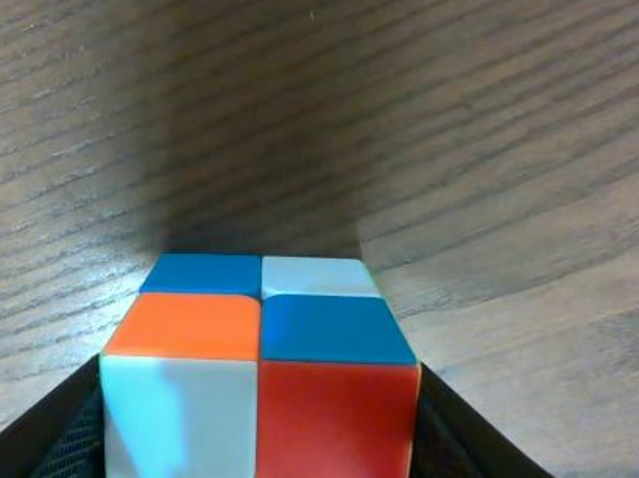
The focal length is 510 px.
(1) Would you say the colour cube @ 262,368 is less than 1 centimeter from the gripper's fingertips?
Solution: No
